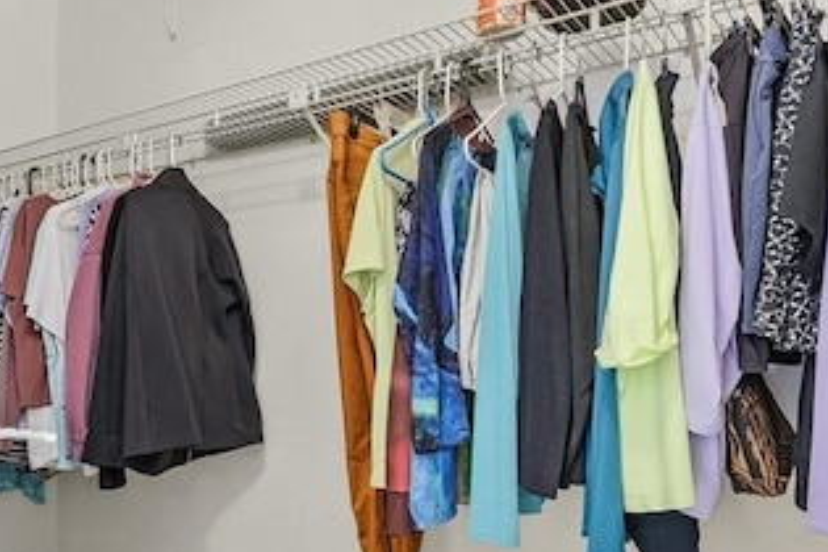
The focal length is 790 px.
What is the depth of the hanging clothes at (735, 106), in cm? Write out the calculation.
Opposite edges: (748, 30), (737, 246)
Actual size ≈ 33.1 cm
Apparent size = √((748 − 737)² + (246 − 30)²) = 216 px
Depth = focal length × actual size / apparent size = 790 × 33.1 / 216 = 121.1 cm
